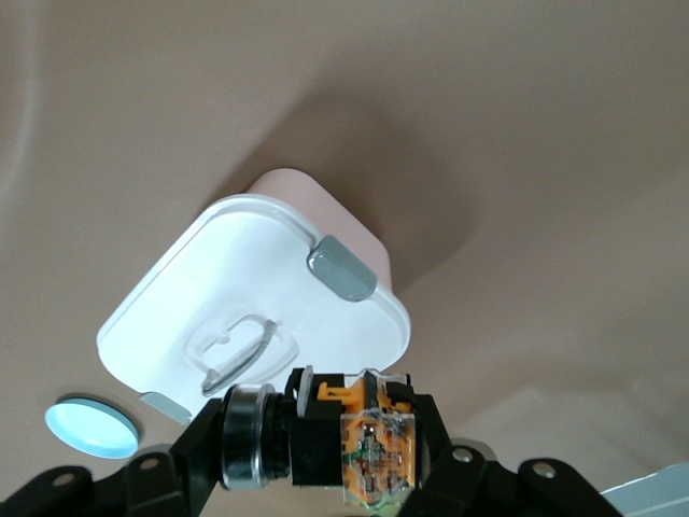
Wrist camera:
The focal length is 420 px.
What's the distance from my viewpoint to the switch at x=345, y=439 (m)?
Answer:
0.131 m
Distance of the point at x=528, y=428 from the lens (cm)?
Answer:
69.7 cm
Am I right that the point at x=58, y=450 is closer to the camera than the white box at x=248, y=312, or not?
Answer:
no
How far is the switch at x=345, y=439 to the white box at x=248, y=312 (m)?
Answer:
0.290 m
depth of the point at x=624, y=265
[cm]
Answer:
50.5 cm
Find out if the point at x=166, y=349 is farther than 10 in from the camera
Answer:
yes
